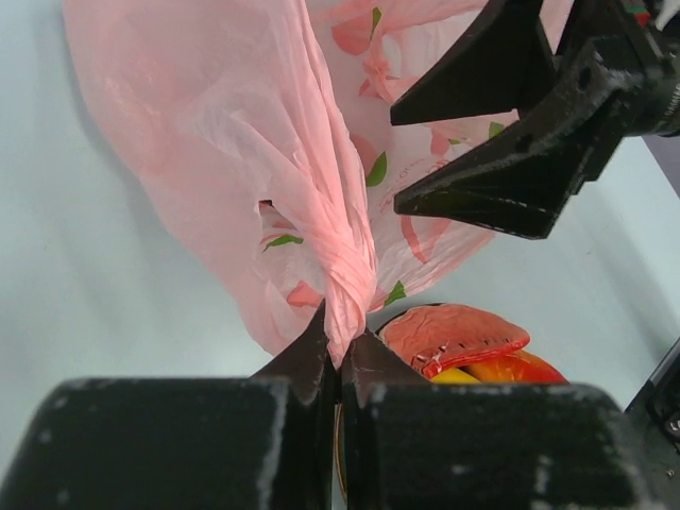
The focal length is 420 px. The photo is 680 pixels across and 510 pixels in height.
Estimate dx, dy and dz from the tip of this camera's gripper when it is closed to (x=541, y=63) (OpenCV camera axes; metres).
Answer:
(0.109, -0.118, 0.070)

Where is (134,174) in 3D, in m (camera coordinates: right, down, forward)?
(-0.149, -0.056, 0.300)

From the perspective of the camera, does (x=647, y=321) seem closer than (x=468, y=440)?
No

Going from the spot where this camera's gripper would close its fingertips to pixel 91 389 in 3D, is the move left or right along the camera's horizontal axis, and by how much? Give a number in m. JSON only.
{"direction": "left", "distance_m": 0.019}

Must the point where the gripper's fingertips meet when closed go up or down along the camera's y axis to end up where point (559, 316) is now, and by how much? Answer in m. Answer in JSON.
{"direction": "down", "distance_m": 0.052}

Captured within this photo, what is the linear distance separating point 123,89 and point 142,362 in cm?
18.7

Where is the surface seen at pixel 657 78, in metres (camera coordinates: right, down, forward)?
(0.103, -0.056, 0.134)

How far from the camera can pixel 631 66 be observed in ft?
0.445

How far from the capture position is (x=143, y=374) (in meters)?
0.272

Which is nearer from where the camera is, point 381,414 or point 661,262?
point 381,414

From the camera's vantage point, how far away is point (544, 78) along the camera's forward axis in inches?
8.60

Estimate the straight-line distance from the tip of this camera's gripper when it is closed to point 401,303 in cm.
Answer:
22.9

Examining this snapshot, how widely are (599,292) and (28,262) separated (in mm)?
557

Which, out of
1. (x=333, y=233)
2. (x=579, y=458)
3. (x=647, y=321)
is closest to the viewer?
(x=579, y=458)

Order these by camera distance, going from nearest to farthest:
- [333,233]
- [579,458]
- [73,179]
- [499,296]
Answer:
1. [579,458]
2. [333,233]
3. [73,179]
4. [499,296]

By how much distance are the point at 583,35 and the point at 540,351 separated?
0.329 meters

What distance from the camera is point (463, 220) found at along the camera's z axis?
0.221 metres

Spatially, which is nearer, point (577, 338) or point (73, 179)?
point (73, 179)

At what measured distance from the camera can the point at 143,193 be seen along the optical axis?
0.305 m

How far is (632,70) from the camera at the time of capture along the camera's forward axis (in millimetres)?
135

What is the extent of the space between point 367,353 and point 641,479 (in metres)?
0.068

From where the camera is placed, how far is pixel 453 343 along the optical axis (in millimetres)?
309

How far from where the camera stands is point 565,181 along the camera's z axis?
182 millimetres

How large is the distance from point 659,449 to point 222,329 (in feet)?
1.606

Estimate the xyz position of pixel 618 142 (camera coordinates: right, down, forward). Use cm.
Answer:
(10.5, -4.1, 15.4)

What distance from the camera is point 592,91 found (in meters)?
0.143

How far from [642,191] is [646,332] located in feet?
0.695
